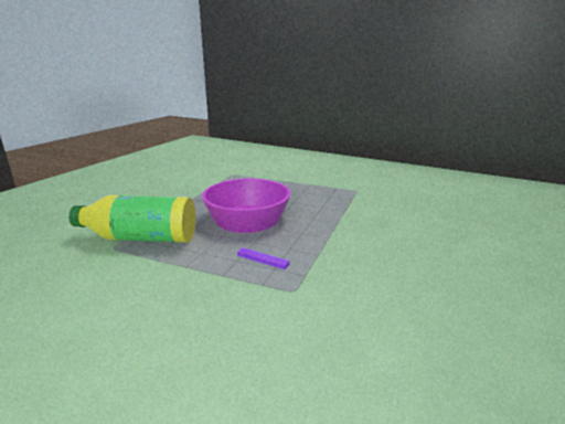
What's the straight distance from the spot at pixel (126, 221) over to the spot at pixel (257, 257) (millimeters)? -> 177
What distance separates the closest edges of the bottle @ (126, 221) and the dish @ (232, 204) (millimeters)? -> 15
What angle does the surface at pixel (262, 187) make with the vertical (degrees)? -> 19
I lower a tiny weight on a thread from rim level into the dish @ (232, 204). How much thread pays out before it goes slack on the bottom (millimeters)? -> 40
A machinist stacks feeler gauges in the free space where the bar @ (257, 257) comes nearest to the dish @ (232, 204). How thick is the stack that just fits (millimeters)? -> 46
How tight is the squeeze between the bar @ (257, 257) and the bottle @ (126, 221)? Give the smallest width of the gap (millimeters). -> 73
